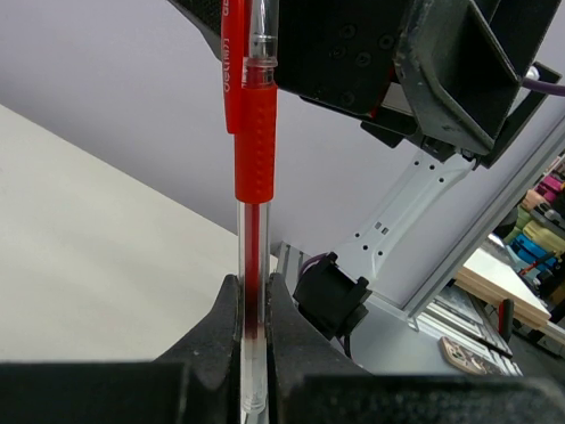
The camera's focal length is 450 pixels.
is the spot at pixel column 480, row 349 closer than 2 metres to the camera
Yes
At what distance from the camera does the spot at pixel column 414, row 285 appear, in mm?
898
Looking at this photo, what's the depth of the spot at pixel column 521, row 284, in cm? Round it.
128
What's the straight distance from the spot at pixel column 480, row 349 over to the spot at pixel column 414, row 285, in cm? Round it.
21
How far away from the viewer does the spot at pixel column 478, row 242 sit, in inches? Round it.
33
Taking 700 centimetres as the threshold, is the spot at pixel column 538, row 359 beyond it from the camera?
No
